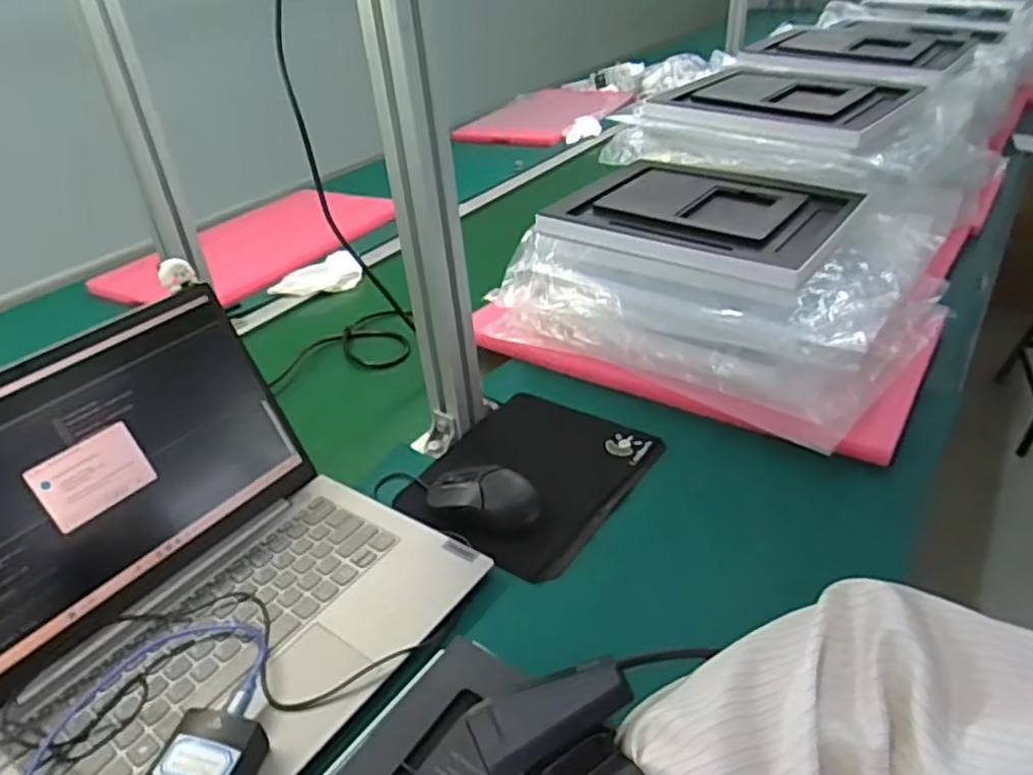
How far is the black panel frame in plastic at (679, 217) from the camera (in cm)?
82.2
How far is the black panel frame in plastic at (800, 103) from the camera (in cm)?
99.5
